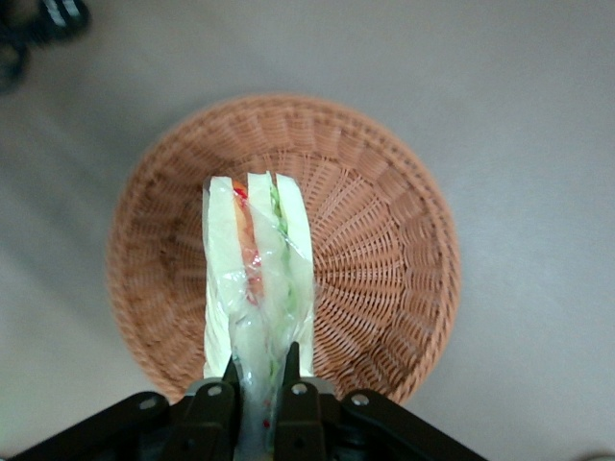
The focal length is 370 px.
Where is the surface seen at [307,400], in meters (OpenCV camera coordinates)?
(-0.001, 0.049, 0.110)

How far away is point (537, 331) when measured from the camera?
1.142 feet

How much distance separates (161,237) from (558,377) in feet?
1.303

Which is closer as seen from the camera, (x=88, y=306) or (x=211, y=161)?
(x=211, y=161)

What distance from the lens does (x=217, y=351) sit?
16.5 cm

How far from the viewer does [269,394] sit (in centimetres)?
13.5

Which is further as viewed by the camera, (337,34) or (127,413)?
(337,34)

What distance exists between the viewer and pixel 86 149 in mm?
359

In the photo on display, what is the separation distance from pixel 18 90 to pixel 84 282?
0.641 ft

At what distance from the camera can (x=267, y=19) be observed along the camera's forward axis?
1.066 ft

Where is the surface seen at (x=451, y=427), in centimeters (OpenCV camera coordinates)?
(14.2, 19.4, 37.2)

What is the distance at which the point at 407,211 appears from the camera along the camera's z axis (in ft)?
1.020

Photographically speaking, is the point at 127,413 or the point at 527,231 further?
the point at 527,231

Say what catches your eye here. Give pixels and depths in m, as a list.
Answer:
- sandwich (257, 279): 0.164 m
- basket (383, 250): 0.334 m

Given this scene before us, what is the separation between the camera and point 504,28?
0.309 meters

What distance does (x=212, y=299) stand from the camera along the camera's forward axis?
16.6 centimetres

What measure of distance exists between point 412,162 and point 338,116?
0.066m

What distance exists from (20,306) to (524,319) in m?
0.511
